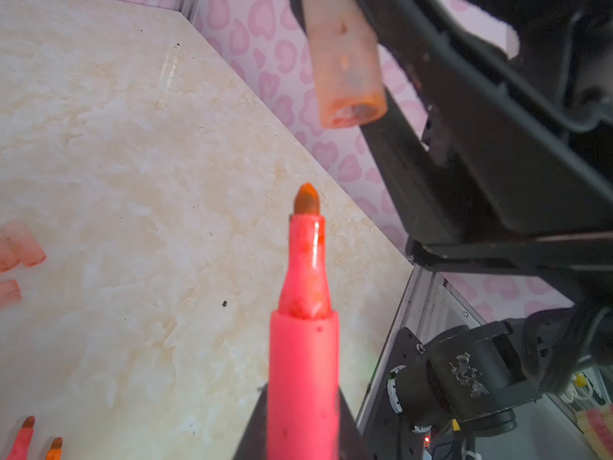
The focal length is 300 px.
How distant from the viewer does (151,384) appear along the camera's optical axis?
25.0cm

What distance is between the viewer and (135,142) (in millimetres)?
379

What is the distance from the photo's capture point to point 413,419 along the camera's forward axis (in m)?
0.351

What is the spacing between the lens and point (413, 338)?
1.505ft

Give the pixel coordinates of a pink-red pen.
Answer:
(302, 354)

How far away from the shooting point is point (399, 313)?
1.604 ft

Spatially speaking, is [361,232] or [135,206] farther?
[361,232]

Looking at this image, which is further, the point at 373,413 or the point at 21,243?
the point at 373,413

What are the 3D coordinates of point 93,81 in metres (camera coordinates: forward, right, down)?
(0.394, -0.284, -0.184)

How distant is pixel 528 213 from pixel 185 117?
484 millimetres

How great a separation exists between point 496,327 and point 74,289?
0.386m

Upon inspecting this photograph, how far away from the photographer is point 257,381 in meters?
0.301

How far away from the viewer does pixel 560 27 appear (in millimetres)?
77

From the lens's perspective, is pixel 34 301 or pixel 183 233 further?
pixel 183 233

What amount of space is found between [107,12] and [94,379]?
1.801 feet

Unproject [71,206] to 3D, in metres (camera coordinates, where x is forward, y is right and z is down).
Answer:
(0.290, -0.230, -0.021)

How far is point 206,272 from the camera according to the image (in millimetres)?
335

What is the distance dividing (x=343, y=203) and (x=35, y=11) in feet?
1.755
